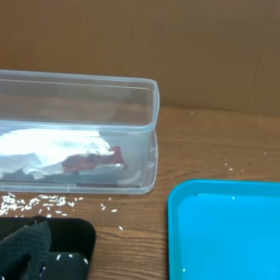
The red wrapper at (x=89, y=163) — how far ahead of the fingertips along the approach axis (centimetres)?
21.1 centimetres or so.
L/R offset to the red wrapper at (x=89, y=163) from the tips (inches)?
4.2 inches left or so.
